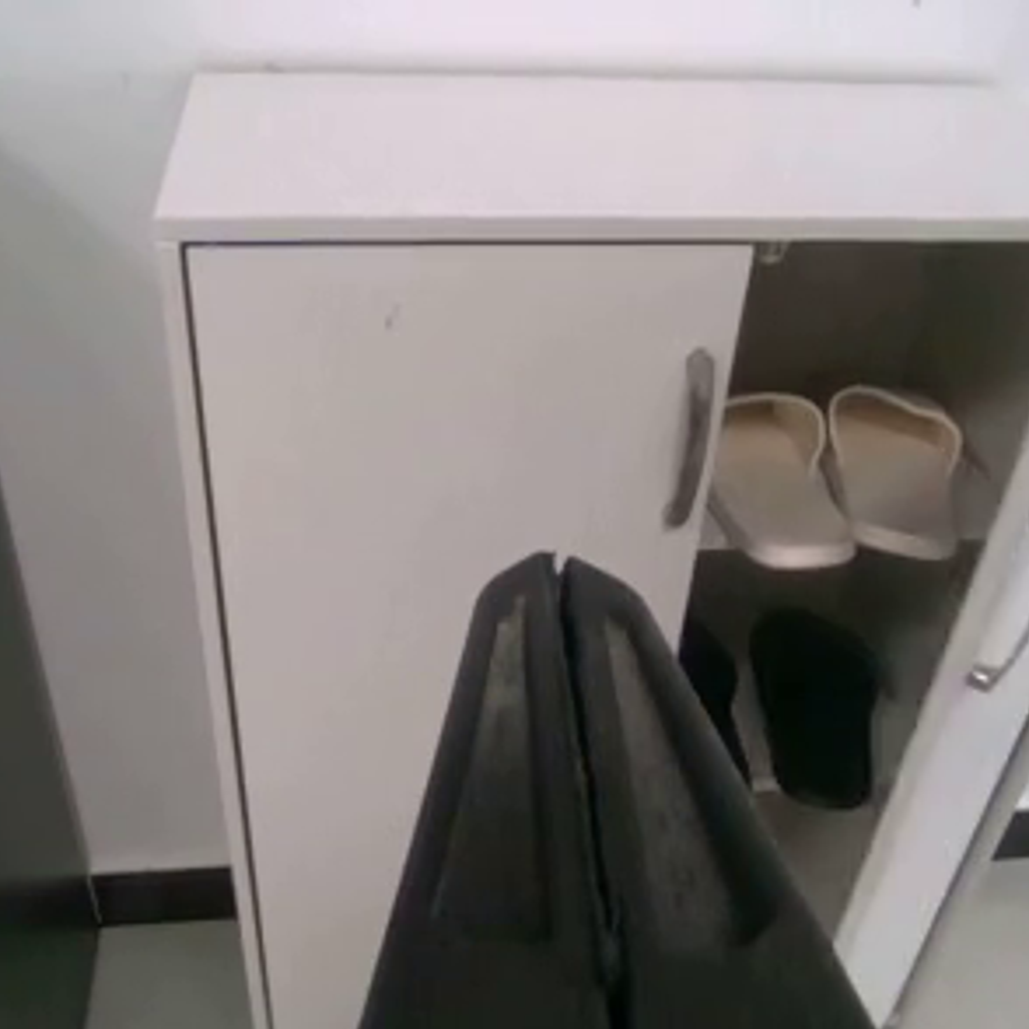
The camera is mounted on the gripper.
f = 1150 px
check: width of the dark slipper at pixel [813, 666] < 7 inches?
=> Yes.
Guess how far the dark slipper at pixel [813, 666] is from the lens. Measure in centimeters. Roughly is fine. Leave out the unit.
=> 92
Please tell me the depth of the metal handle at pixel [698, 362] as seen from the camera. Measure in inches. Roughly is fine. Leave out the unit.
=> 23
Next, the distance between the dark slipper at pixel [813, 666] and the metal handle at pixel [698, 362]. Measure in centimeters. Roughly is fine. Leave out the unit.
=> 41
